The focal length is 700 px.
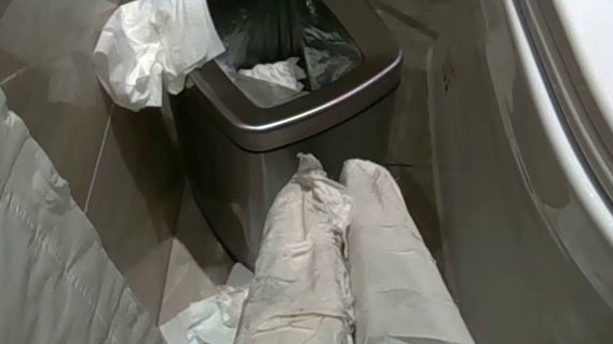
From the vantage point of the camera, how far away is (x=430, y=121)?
94.1 cm

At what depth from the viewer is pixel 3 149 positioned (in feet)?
0.707

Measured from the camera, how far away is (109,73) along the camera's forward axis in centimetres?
56.2

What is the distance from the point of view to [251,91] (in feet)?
2.050

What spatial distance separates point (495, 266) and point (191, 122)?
32.2 cm

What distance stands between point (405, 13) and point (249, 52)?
0.365 meters

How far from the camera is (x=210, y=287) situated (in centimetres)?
80.2

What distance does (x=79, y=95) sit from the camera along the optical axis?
20.73 inches

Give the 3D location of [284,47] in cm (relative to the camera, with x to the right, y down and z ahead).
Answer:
(-2.5, -13.1, 76.3)

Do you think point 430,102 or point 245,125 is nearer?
point 245,125

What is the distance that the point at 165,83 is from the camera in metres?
0.616

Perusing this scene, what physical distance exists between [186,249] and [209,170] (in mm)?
189

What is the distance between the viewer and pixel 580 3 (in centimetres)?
42.0

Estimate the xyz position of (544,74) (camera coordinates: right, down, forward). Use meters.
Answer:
(0.142, -0.057, 0.435)

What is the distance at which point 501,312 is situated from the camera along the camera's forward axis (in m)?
0.699

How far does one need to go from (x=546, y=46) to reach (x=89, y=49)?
330mm

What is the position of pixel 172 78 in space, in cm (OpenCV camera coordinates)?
(-11.5, -7.9, 60.3)

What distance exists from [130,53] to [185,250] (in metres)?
0.316

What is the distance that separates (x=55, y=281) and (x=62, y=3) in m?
0.294
